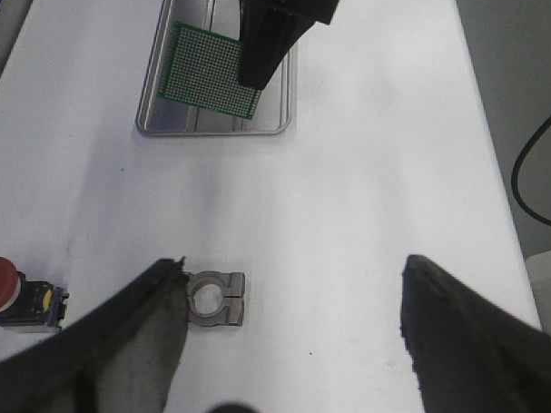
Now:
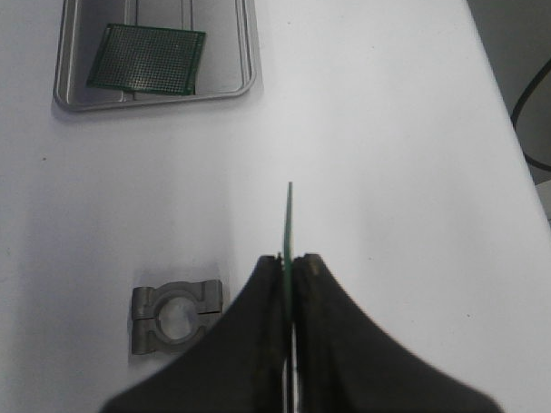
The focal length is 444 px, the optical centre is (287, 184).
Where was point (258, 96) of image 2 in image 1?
[291, 136]
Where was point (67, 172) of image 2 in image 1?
[138, 181]
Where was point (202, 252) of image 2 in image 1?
[233, 252]
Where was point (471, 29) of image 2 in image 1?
[473, 96]
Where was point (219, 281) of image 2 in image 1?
[243, 274]
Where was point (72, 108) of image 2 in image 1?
[148, 133]
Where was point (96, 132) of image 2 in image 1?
[164, 153]
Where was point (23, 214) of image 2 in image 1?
[102, 209]
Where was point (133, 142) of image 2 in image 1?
[191, 163]
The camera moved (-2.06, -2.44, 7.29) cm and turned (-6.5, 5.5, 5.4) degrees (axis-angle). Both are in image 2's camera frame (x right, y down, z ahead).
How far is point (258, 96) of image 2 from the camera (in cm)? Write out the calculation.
Match in image 1: (291, 136)
Lens distortion: small
Without the rotation = (291, 136) rotated by (6.5, -5.5, -5.4) degrees = (241, 86)
Disparity in x = 241 - 258 = -17 px
Pixels from centre = 241 - 287 = -46 px
Depth = (focal length * move right - pixels from centre * move ahead) / disparity = (444 * (-2.06) - (-46) * 7.29) / (-17) = (-914.64 - (-335.34)) / (-17) = -579.3 / (-17) = 34.1 cm
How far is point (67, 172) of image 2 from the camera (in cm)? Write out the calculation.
Match in image 1: (138, 181)
Lens distortion: small
Without the rotation = (138, 181) rotated by (6.5, -5.5, -5.4) degrees = (86, 146)
Disparity in y = 146 - 172 = -26 px
Pixels from centre = 146 - 184 = -38 px
Depth = (focal length * move down - pixels from centre * move ahead) / disparity = (444 * (-2.44) - (-38) * 7.29) / (-26) = (-1083.36 - (-277.02)) / (-26) = -806.34 / (-26) = 31.0 cm
